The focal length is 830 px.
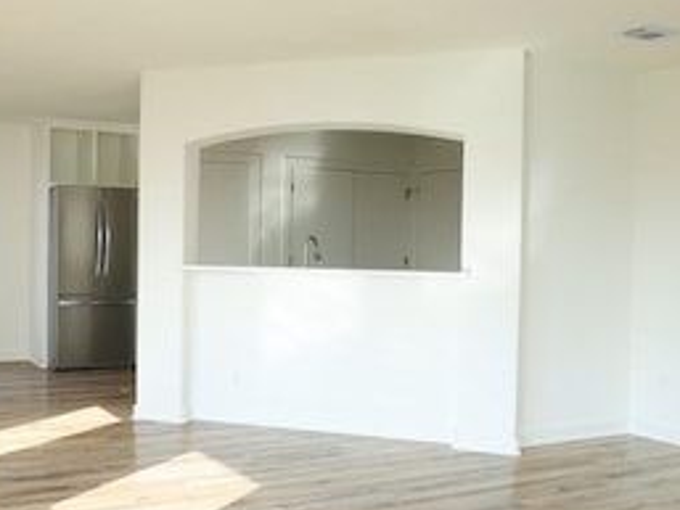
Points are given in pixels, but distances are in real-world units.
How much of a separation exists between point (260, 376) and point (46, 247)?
342cm

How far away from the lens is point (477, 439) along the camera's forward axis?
18.1ft

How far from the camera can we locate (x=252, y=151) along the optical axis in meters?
8.90

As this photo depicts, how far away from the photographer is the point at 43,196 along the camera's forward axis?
816cm

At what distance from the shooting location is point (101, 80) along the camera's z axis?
6129 millimetres

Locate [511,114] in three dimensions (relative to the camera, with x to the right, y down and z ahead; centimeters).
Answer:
(102, -87, 547)

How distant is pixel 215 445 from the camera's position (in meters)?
5.25

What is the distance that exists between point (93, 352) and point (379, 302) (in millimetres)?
3645

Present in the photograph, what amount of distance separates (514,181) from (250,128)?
1.75m

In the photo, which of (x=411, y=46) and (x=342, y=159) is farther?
(x=342, y=159)

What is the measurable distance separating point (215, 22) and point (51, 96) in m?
2.83

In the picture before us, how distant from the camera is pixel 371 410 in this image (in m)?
5.75

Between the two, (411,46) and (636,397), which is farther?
(636,397)

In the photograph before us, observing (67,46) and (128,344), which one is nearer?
(67,46)

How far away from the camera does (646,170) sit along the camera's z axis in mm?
6207

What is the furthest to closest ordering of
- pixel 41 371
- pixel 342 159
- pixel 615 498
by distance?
1. pixel 342 159
2. pixel 41 371
3. pixel 615 498

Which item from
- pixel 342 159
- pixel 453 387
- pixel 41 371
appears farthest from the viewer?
pixel 342 159

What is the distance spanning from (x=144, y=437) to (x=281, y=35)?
2696mm

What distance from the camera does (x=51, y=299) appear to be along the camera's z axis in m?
7.95

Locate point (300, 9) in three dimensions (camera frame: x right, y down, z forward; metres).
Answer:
(-0.23, -1.27, 4.35)

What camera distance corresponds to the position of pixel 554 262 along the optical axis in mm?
5838

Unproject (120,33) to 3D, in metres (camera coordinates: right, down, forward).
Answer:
(-1.30, -1.30, 4.74)

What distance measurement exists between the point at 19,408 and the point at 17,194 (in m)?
3.09
